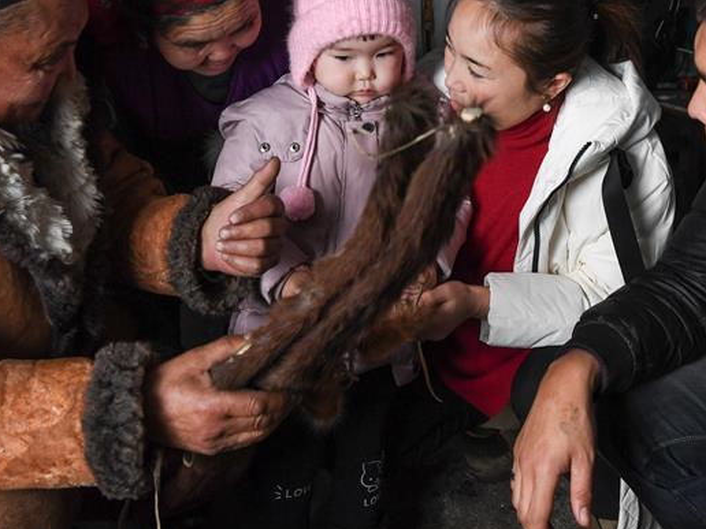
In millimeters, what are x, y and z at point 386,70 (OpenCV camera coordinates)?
(66, -385, 2083)

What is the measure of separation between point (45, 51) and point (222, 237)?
0.46 m

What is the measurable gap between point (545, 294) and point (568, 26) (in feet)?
1.78

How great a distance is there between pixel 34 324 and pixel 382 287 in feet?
2.40

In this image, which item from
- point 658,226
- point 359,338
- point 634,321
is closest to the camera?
point 359,338

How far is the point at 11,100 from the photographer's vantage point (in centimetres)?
172

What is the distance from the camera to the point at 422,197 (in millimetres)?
1391

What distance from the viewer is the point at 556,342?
2.17m

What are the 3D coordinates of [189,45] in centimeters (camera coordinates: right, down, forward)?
(-33, -45, 218)

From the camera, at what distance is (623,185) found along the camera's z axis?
2.18 metres

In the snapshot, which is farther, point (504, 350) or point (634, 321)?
point (504, 350)

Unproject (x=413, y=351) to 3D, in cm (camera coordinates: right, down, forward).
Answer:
(13, 19, 232)

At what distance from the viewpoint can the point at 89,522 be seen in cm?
258

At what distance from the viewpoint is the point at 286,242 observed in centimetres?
213

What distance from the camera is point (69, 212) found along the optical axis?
192 cm

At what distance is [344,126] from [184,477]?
0.75 metres

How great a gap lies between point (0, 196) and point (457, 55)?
88cm

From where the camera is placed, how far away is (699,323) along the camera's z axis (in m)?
1.94

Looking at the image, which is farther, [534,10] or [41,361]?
[534,10]

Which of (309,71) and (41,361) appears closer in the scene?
(41,361)

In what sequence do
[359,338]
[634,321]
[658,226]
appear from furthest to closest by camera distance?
[658,226] > [634,321] > [359,338]

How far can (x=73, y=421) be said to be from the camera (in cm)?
160

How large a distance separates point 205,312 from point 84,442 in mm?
540
